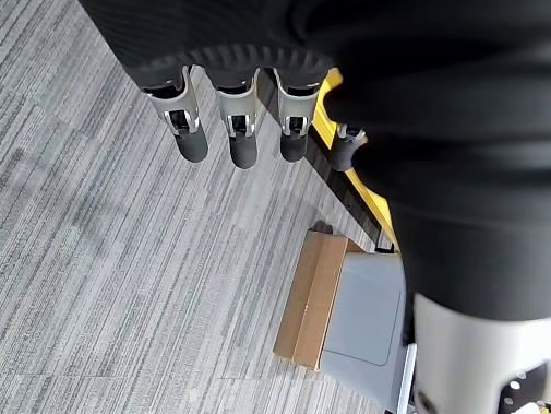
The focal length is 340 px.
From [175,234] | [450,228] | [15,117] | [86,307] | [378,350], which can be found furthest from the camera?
[378,350]

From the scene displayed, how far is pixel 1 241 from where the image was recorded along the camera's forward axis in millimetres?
453

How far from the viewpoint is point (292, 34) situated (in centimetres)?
6.7

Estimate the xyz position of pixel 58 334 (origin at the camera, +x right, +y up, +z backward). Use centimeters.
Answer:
(-33.8, -19.9, -50.8)

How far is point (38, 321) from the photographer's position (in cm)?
48.7

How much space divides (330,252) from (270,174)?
0.291m

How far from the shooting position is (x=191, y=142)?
159 mm

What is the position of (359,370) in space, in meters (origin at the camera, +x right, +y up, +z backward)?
(0.207, -0.405, -0.827)

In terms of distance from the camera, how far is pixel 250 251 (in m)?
0.833

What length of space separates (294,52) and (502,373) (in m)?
0.081

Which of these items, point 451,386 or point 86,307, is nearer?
point 451,386

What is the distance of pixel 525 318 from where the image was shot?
0.207ft

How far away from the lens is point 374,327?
0.854 meters

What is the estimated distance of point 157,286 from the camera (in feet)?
2.100

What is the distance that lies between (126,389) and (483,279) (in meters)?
0.699

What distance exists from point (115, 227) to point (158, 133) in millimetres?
189

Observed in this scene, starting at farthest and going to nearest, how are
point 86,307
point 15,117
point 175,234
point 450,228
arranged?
point 175,234
point 86,307
point 15,117
point 450,228

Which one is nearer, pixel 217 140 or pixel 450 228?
pixel 450 228

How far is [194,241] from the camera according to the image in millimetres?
704

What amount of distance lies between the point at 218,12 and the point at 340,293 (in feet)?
3.016

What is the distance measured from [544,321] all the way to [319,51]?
6.5 centimetres

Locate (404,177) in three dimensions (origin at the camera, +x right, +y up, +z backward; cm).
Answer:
(2.3, 0.5, -6.2)

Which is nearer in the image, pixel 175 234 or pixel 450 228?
pixel 450 228
